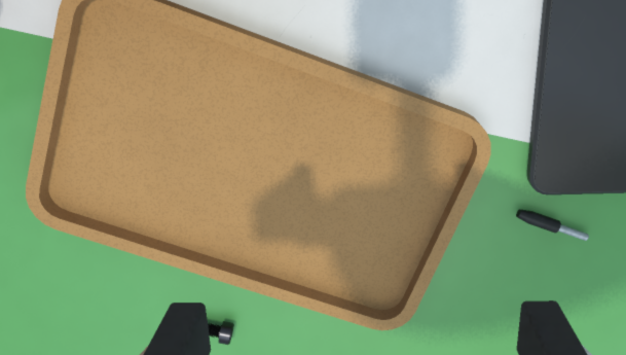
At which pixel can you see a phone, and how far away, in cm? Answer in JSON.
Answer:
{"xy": [620, 62], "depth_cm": 26.5}

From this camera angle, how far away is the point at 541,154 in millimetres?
282

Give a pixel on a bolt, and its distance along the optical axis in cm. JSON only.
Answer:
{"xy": [222, 331], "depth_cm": 32.4}

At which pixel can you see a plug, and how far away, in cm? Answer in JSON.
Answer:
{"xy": [549, 223], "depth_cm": 29.7}

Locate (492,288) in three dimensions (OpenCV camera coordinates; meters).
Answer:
(0.101, 0.062, 0.320)

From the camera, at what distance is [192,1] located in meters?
0.273

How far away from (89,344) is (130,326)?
2.8 centimetres

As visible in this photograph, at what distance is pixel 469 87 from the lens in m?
0.281

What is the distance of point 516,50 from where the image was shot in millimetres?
273

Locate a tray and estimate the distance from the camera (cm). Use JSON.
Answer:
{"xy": [247, 157], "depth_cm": 29.6}

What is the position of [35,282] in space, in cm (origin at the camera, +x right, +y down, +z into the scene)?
(-15.4, 5.8, 33.1)

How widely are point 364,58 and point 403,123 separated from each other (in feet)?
0.122

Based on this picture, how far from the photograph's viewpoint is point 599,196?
0.977 feet

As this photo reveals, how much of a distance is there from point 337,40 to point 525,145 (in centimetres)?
10.8

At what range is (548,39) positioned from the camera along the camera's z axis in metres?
0.263

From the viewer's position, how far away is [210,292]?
0.329 meters

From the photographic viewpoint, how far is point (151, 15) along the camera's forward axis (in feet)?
0.897
